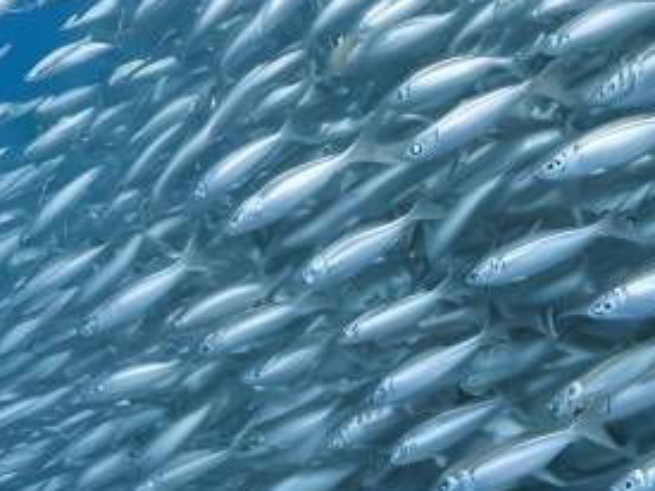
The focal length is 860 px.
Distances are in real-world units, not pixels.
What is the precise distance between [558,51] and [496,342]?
76.1 inches

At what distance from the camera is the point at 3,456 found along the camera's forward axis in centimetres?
1104

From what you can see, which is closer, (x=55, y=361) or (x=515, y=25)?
(x=515, y=25)

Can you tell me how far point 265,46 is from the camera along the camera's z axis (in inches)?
343

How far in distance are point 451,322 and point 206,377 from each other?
2.96 meters

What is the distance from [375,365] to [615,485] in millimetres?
2544

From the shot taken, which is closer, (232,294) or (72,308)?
(232,294)

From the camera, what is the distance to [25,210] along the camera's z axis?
529 inches

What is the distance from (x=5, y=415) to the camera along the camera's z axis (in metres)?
10.1

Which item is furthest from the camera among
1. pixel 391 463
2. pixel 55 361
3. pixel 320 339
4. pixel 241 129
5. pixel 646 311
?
pixel 55 361

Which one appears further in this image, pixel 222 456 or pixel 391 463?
pixel 222 456

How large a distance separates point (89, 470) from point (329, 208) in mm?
3930

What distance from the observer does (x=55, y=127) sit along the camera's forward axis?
10.7m

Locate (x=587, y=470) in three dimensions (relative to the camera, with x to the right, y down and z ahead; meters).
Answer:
(1.64, 1.42, 5.17)

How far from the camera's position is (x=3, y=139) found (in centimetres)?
1487

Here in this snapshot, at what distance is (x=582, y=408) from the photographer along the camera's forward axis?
464 cm

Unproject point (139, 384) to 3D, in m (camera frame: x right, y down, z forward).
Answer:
(-1.65, 1.26, 7.65)

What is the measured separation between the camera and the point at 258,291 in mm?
6965

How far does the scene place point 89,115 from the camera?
10.5 meters

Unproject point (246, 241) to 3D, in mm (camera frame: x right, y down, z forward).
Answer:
(-713, -8, 7862)

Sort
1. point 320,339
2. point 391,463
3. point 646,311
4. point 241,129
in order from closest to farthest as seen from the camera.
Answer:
point 646,311 < point 391,463 < point 320,339 < point 241,129

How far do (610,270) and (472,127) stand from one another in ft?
4.53

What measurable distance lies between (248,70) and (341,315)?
282cm
